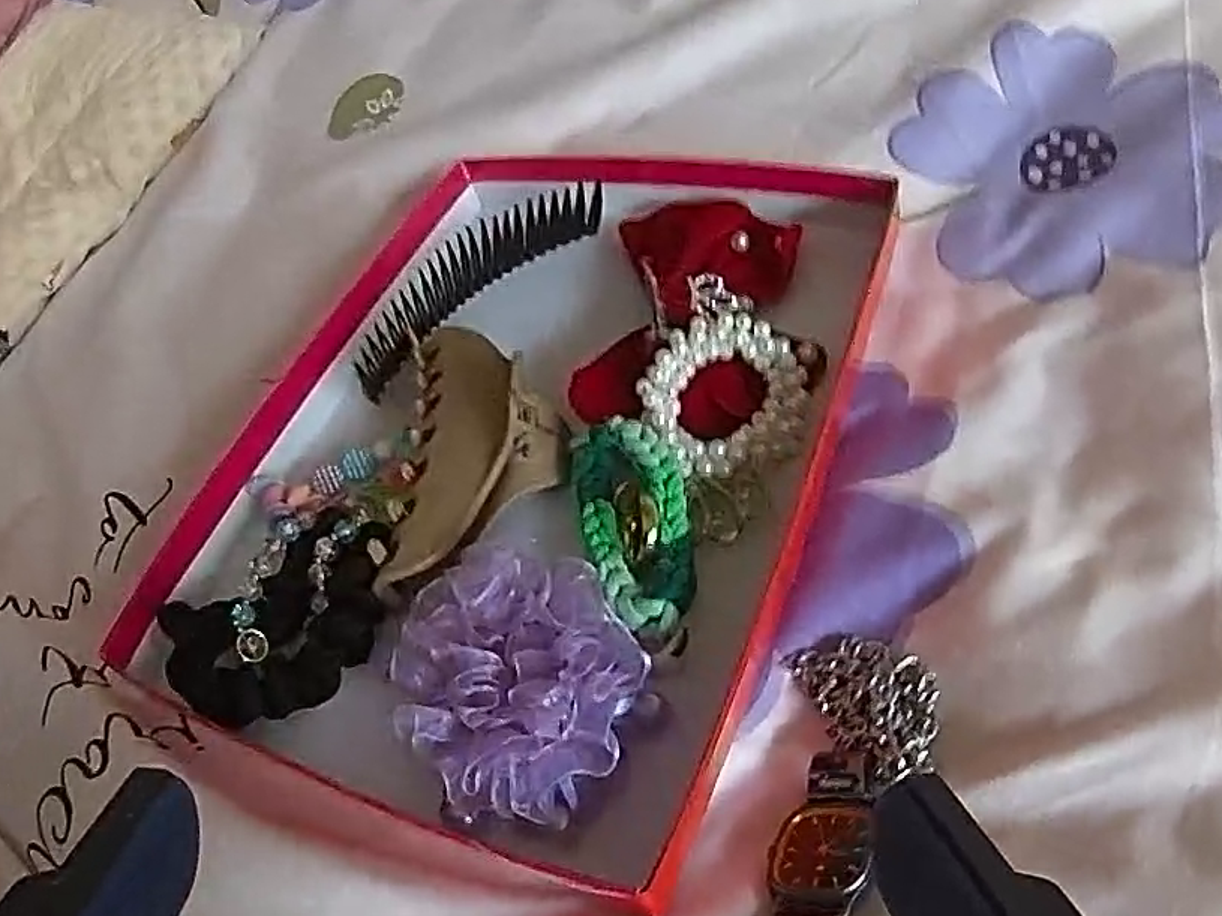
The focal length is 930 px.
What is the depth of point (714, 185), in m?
0.375
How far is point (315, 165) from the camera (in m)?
0.517
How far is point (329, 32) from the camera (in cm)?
57.4
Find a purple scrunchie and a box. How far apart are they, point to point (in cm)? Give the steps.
Purple scrunchie: pixel (521, 675), depth ≈ 25.0 cm
Box: pixel (570, 303), depth ≈ 37.5 cm
Offset across the image ≈ 13.4 cm
Depth offset = 37.5 - 25.0 = 12.5 cm
Total distance = sqrt(offset across the image^2 + depth offset^2) = sqrt(13.4^2 + 12.5^2) = 18.3 cm
